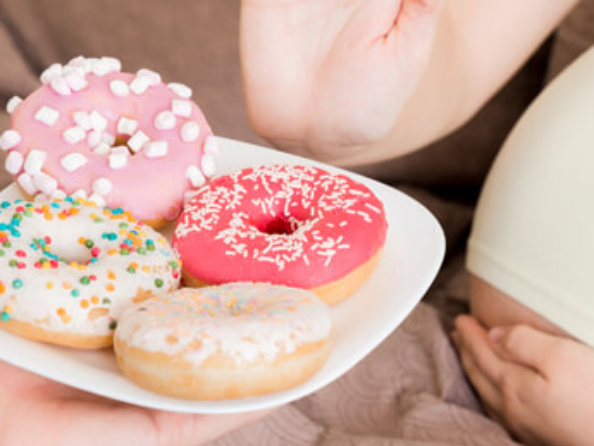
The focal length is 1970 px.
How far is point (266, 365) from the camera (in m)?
0.73
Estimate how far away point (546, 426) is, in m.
0.89
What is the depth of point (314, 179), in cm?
83.1
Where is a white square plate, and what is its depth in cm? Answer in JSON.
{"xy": [348, 314], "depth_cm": 79.1}
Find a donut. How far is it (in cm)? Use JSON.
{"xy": [61, 267], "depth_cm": 77.2}
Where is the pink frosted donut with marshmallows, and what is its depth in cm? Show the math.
Location: (111, 138)
Edges: (12, 123), (216, 157)
Span in the image = sqrt((216 - 12)^2 + (157 - 123)^2) = 207 px
Actual span ≈ 8.7 cm
Depth = focal length * actual span / span in the image = 1970 * 8.7 / 207 = 82.8 cm
